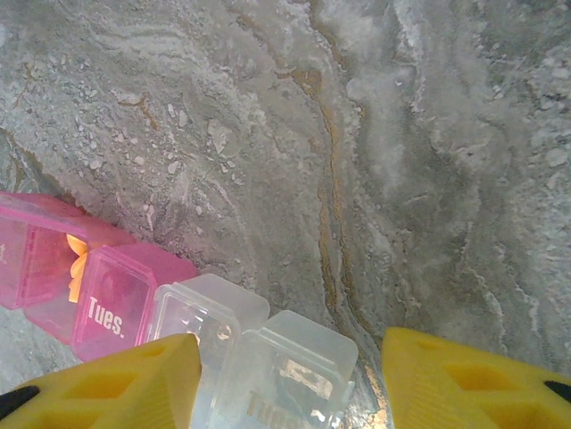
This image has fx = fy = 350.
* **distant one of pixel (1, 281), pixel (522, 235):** pixel (1, 281)
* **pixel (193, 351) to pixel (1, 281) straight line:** 8.8 cm
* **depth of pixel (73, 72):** 13.8 cm
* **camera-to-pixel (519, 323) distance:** 8.5 cm
